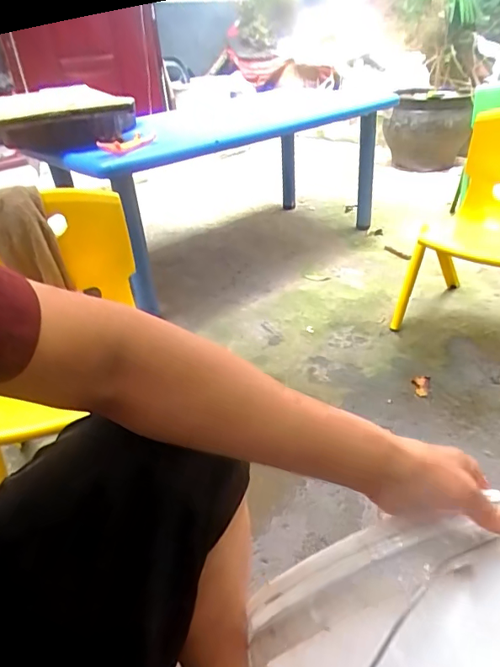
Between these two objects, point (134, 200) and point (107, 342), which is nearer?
point (107, 342)

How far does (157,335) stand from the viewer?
33.9 centimetres

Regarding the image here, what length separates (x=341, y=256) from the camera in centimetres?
172.0

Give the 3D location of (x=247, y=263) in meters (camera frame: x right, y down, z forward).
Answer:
(-0.010, -0.238, 1.647)

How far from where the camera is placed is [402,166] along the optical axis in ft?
8.167

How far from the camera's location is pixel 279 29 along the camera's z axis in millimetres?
2261

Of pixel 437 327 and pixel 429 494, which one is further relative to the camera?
pixel 437 327

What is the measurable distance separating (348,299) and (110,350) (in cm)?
120.4

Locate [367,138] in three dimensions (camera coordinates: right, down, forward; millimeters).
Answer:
(395, -655, 1632)

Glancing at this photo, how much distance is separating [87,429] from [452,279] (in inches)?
49.69

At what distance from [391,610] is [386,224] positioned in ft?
5.876

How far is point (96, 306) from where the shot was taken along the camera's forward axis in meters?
0.338

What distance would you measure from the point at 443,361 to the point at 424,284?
40.4cm

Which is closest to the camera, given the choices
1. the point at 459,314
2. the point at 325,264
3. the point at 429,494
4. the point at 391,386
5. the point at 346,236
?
the point at 429,494

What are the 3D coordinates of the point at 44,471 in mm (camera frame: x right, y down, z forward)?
(-176, 118, 416)

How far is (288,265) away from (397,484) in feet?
4.367

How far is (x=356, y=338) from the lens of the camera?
1274 millimetres

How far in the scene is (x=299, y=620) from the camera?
15.46 inches

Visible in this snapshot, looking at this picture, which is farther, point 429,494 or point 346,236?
point 346,236

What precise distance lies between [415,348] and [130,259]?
29.61 inches

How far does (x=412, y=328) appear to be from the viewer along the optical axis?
133.3 centimetres

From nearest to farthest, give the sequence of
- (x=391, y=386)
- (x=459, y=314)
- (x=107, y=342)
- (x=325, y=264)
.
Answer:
1. (x=107, y=342)
2. (x=391, y=386)
3. (x=459, y=314)
4. (x=325, y=264)

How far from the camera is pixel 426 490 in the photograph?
0.366 metres
